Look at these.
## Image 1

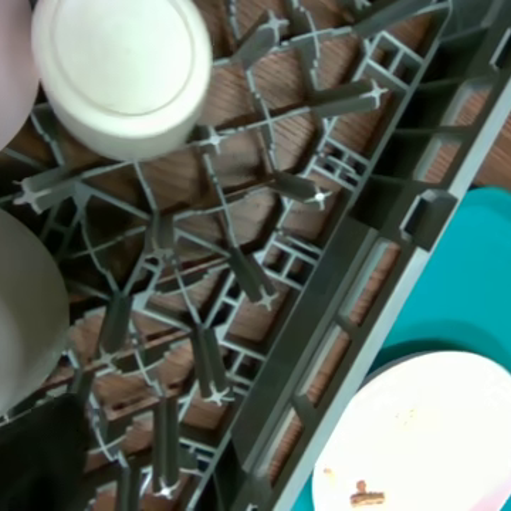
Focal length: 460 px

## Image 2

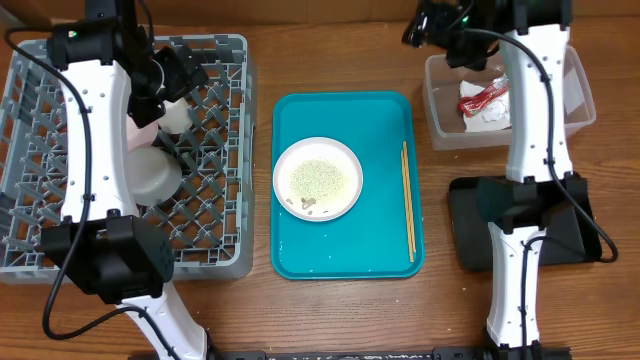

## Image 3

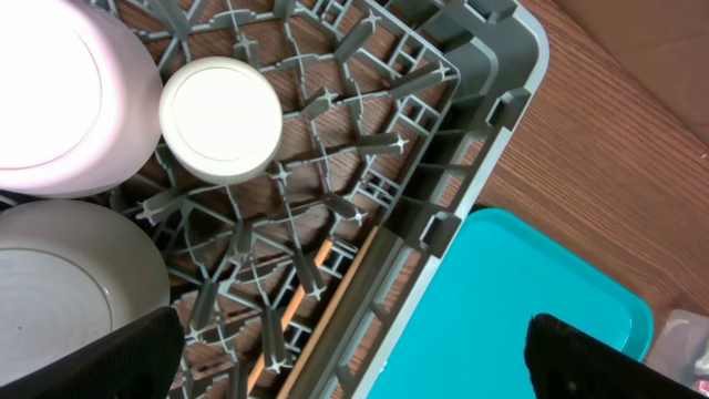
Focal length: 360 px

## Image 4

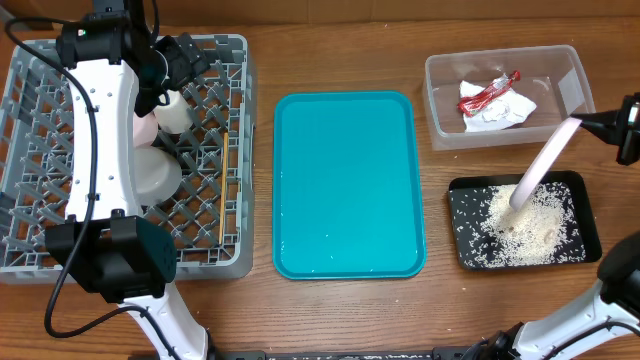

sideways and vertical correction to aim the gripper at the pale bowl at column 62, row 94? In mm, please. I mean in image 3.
Left by 140 millimetres, up by 42 millimetres.

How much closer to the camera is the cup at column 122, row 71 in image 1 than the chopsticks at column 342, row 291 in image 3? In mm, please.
148 millimetres.

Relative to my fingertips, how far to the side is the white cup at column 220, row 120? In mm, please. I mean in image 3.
Left by 64 millimetres.

